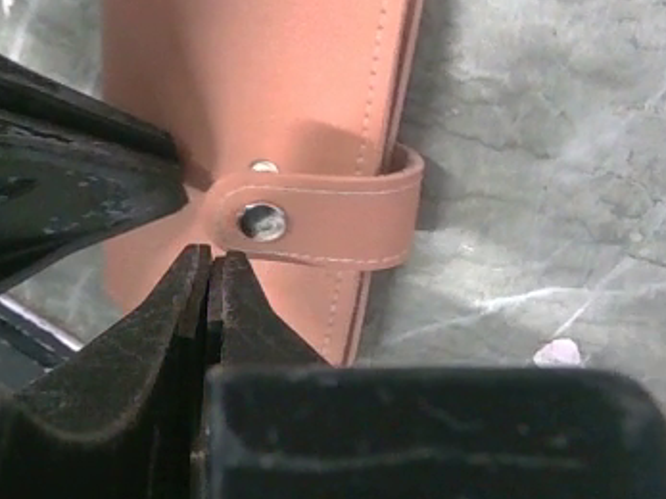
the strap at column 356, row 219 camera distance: 5.9 in
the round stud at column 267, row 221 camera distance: 6.2 in
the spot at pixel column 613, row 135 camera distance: 5.7 in
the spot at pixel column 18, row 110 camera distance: 5.6 in
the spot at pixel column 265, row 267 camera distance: 6.9 in
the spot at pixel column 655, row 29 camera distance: 5.3 in
